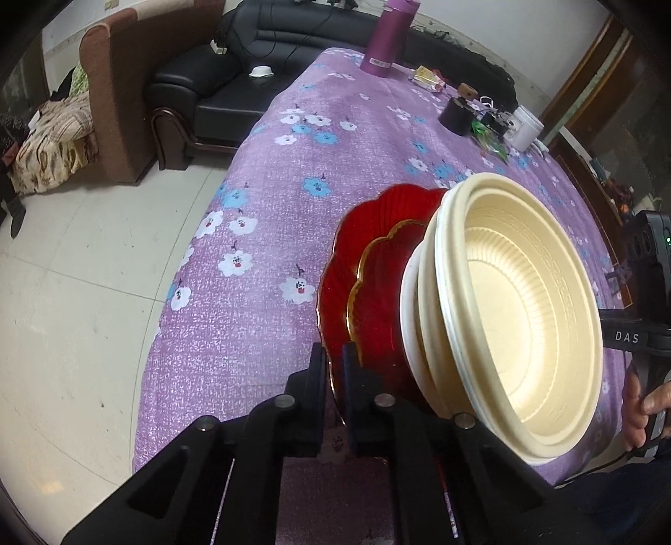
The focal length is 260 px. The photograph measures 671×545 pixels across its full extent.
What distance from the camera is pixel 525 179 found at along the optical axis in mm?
369

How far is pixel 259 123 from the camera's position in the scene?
23.3cm

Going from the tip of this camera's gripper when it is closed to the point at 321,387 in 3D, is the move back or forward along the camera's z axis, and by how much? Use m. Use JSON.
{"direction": "back", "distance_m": 0.046}

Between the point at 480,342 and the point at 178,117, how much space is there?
129.7 centimetres

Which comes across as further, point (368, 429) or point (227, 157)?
point (227, 157)

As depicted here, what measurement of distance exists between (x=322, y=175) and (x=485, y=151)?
0.363 meters

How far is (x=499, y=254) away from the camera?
0.461 feet

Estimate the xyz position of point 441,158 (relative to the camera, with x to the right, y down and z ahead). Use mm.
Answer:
(144, -168, 299)

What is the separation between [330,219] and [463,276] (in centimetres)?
13.1

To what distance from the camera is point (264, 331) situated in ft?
0.460

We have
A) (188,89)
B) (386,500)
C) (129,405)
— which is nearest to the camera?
(386,500)

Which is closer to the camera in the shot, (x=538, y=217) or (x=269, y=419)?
(x=269, y=419)

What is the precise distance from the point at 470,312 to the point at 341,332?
0.058 meters

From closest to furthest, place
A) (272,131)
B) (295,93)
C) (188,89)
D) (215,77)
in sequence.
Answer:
1. (272,131)
2. (295,93)
3. (188,89)
4. (215,77)

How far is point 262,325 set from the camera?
0.142 m

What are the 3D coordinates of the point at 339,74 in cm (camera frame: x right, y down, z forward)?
(0.9, -35.8, 33.9)

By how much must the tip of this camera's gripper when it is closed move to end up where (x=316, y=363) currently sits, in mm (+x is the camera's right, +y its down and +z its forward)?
(-7, -3, -34)

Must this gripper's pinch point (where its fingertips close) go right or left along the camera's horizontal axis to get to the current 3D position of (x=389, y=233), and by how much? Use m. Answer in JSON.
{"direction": "right", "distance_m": 0.029}

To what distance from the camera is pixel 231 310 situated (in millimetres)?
139

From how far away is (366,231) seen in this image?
13.2 centimetres

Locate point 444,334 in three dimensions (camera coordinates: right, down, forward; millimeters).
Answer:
(34, 16, 73)

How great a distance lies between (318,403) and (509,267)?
144mm

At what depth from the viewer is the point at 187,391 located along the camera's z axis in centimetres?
11.3

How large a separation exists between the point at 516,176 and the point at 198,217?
3.794 ft

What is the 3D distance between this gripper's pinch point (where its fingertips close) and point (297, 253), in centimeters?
7.0

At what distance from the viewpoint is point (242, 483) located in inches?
1.67
